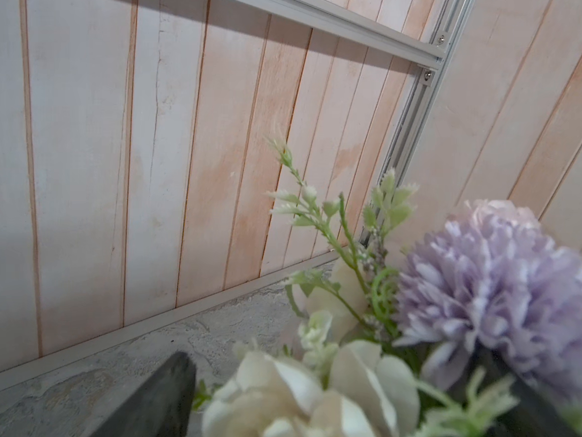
Question: In the wrist camera image, what side-to-side and up-down translation aligns the tool tip with the lilac pompon bloom located at <493, 287>?
A) left: 1.9 in, up: 0.7 in
B) right: 1.9 in, up: 0.7 in
Answer: B

Question: Along the gripper's pointing direction, how far is the fingertip plane from the lilac pompon bloom located at <493, 287>?
Answer: 0.3 in.

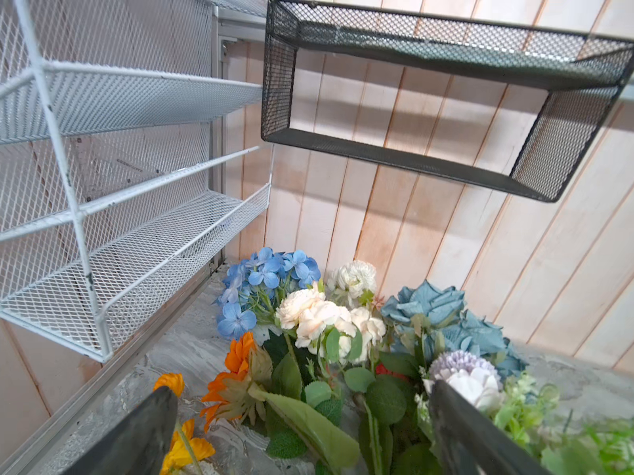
Question: In the wrist camera image, what side-to-side and up-down translation aligns the tool tip with the stem located at <193, 460>?
A) left: 3.5 in, up: 6.6 in
B) left: 3.5 in, down: 6.6 in
C) right: 3.5 in, up: 6.6 in
D) right: 3.5 in, down: 6.6 in
Answer: B

Question: Along the gripper's pointing direction, how far is the fingertip plane from the stem located at <193, 460>?
A) 4.7 in
B) 1.4 in
C) 0.7 in
D) 2.5 in
Answer: D

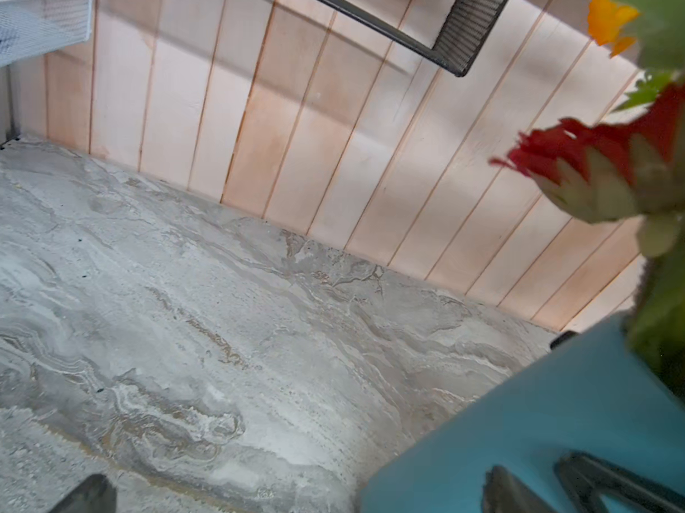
Question: Along the gripper's pointing direction, how far is the fingertip plane from the blue vase?
A) 3.3 in
B) 2.3 in
Answer: B

